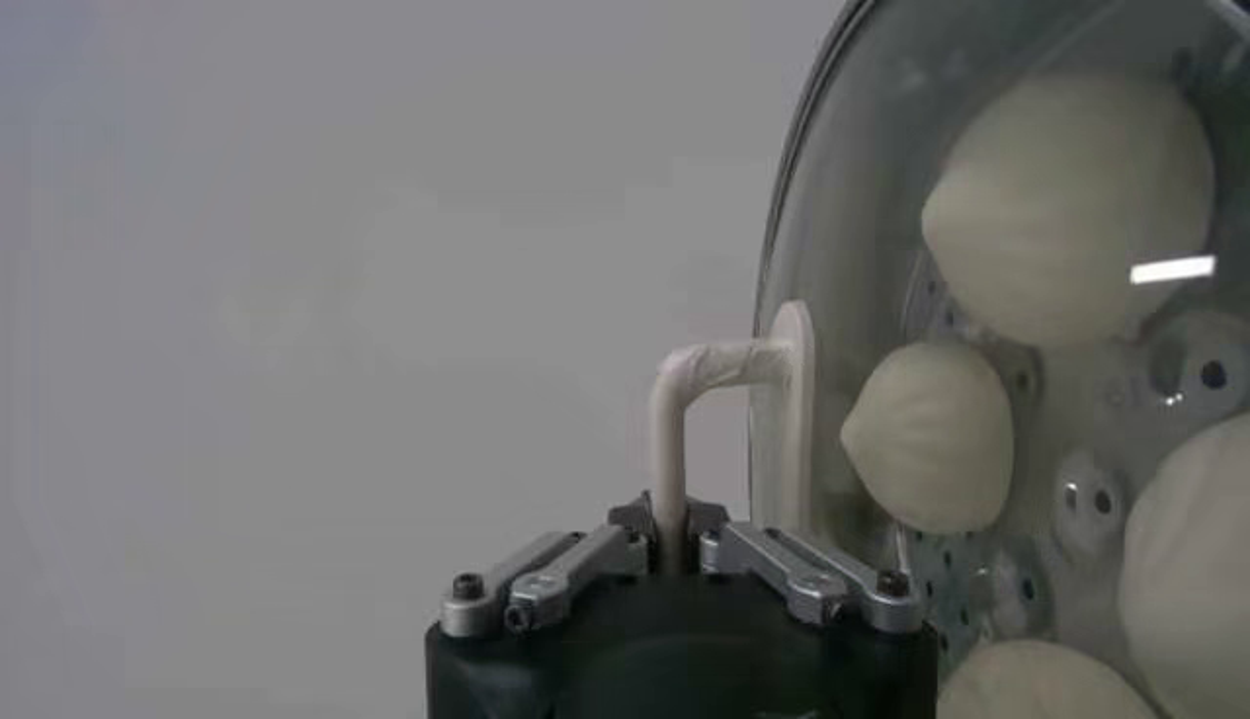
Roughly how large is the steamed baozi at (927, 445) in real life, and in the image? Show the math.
True size ≈ 7.1 cm
Opposite edges: (927, 342), (927, 532)
Size in the image = 532 − 342 = 190 px
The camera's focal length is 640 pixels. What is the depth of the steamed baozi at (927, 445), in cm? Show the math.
Depth = focal length × true size / size in the image = 640 × 7.1 / 190 = 23.9 cm
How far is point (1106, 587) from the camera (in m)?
0.191
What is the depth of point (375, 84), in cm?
50.1
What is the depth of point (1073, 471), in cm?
20.2
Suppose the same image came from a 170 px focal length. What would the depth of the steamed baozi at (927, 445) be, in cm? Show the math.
Depth = focal length × true size / size in the image = 170 × 7.1 / 190 = 6.4 cm
